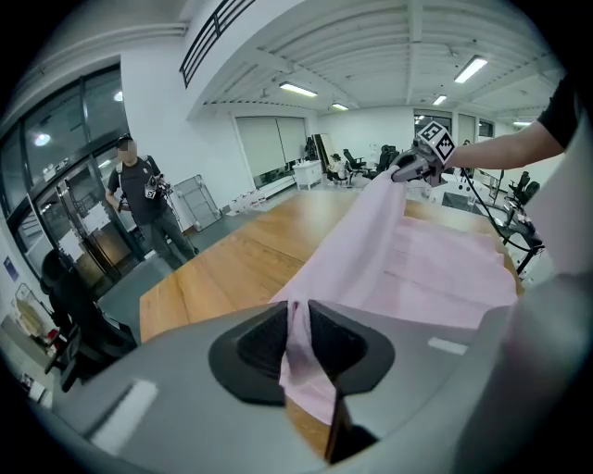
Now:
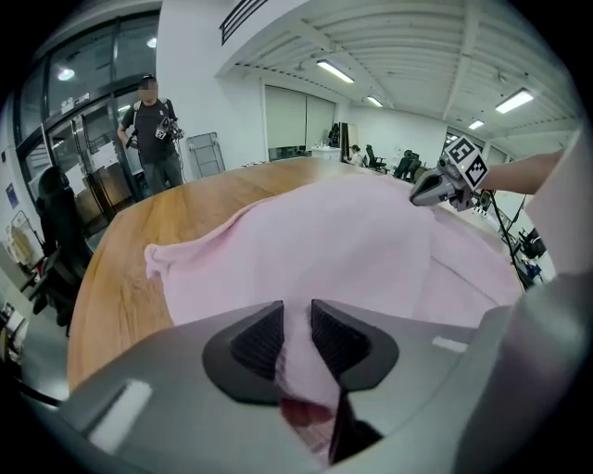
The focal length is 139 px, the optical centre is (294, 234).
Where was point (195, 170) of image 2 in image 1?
[189, 215]
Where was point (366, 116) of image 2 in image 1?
[335, 121]
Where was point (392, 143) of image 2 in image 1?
[366, 141]
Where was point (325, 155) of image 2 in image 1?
[307, 171]
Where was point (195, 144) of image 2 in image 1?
[182, 191]
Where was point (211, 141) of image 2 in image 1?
[197, 183]
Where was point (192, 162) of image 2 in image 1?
[183, 208]
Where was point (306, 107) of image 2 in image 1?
[278, 129]
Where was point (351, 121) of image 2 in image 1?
[323, 131]
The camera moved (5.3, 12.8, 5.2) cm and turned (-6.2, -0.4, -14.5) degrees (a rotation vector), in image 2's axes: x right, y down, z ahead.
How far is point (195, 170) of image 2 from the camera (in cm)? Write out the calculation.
Match in image 1: (189, 215)
Lens distortion: too large to triangulate
Depth by eye: about 243.7 cm
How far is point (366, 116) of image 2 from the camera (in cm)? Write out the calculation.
Match in image 1: (335, 121)
Lens distortion: too large to triangulate
Depth by eye: about 434.3 cm
